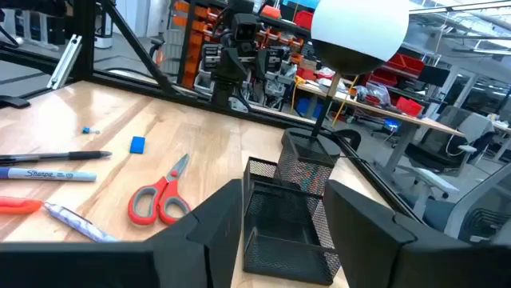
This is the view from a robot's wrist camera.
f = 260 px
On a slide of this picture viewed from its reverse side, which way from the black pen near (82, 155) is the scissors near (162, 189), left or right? Left.
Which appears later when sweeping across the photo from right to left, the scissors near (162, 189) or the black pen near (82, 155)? The black pen.
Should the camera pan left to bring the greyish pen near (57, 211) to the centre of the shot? Yes.
